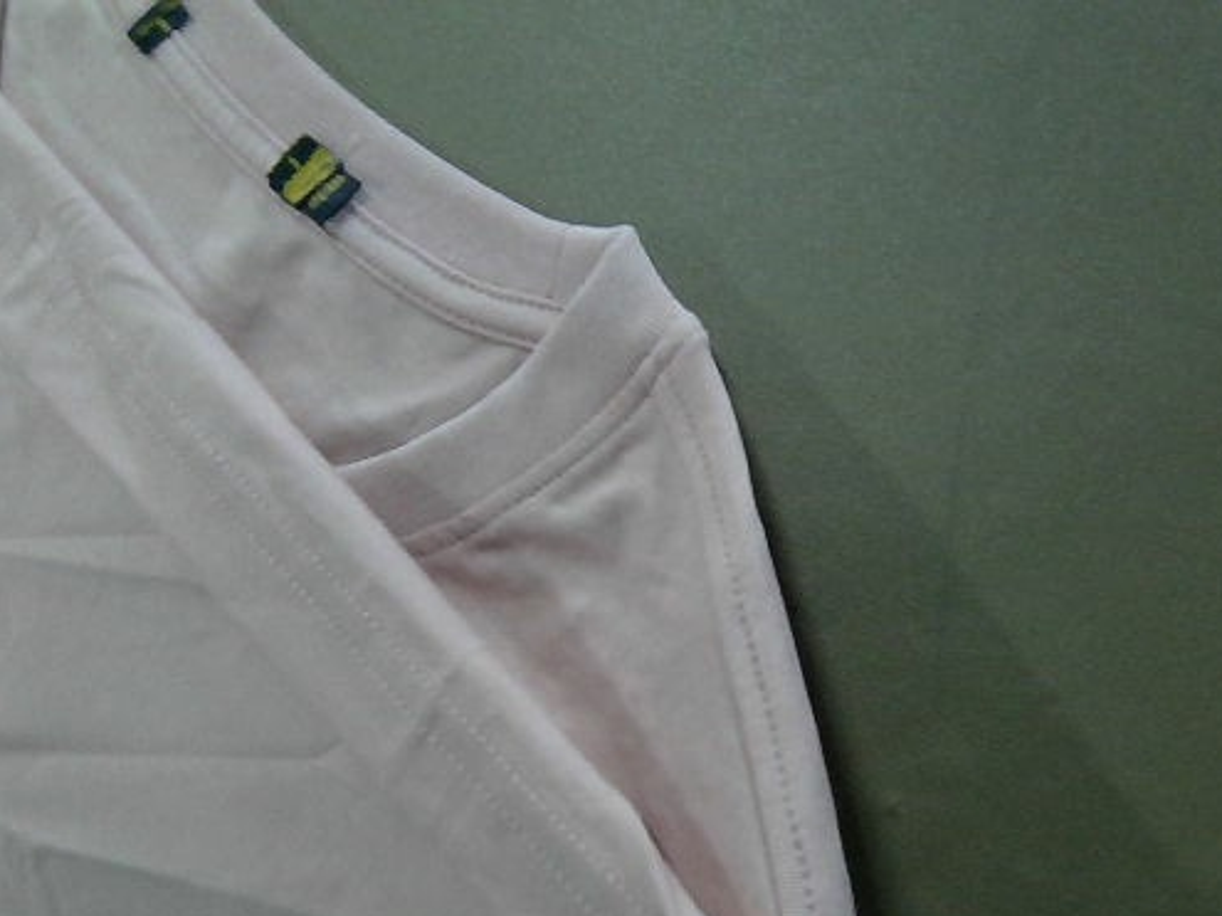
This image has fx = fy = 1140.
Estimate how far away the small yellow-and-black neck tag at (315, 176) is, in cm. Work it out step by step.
Actual size: about 1.2 cm
Edges: (288, 204), (334, 159)
Apparent size = sqrt((334 - 288)^2 + (204 - 159)^2) = 64 px
Distance = focal length * actual size / apparent size = 1140 * 1.2 / 64 = 21.4 cm
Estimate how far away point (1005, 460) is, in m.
0.188
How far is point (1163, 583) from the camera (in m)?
0.181
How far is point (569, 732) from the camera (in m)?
0.199
